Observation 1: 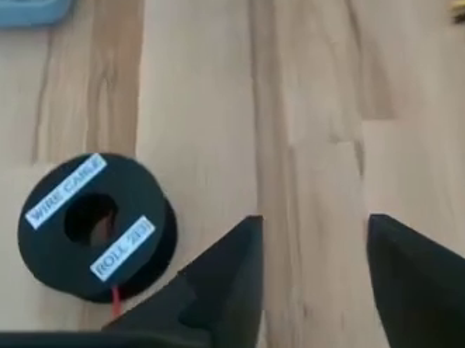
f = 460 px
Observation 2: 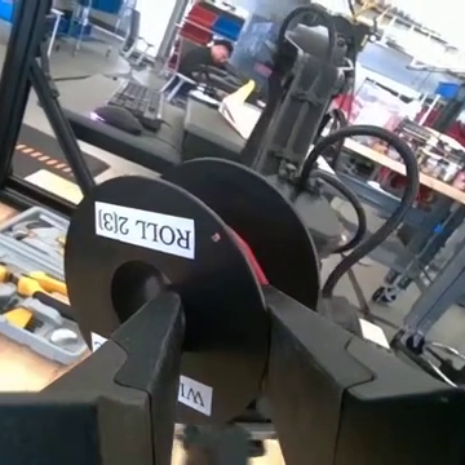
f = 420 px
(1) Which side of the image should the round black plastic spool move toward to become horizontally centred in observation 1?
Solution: right
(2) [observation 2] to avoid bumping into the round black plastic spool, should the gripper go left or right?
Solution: right
